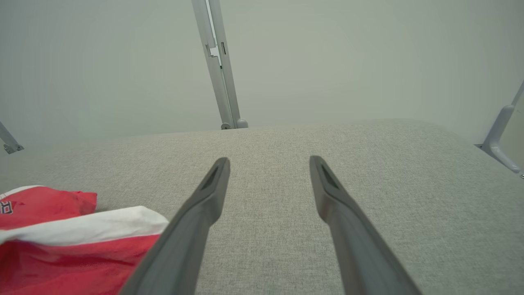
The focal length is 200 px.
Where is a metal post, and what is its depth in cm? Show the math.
Position in the image: (217, 69)
Endpoints: (207, 66), (229, 61)
Span in the image = √((229 − 207)² + (66 − 61)²) = 23 px
Physical span ≈ 7.2 cm
Distance = focal length × physical span ÷ span in the image = 200 × 7.2 ÷ 23 = 62.6 cm
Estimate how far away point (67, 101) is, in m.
0.73
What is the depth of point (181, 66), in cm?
64.1
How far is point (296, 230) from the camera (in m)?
0.20
